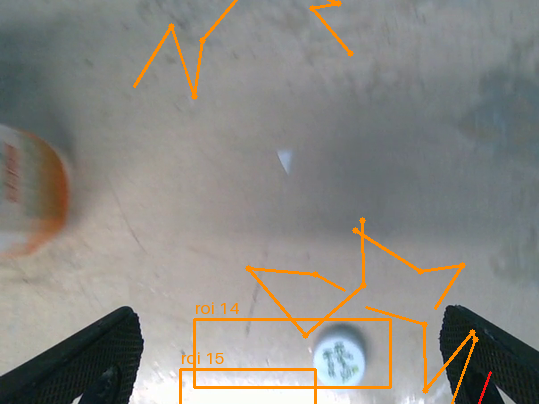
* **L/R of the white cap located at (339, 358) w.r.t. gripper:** Right.
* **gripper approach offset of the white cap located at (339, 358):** 62 mm.
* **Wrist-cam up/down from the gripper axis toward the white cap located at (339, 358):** Down.
